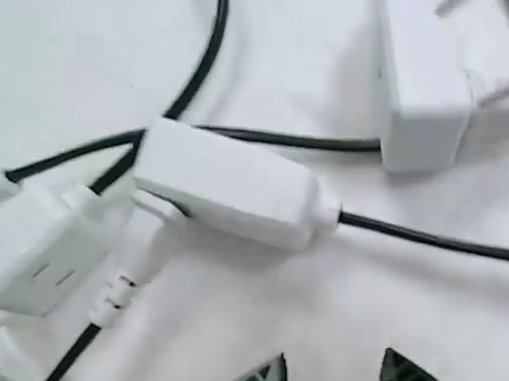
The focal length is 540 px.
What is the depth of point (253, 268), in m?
0.142
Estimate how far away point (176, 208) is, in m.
0.140
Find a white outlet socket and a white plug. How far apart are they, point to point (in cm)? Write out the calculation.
White outlet socket: at (13, 255), depth ≈ 14.1 cm
White plug: at (236, 192), depth ≈ 13.0 cm
Difference in the image plane ≈ 6.1 cm
Depth difference = 14.1 − 13.0 = 1.1 cm
Total distance = √(difference in the image plane² + depth difference²) = √(6.1² + 1.1²) = 6.2 cm
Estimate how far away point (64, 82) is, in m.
0.154
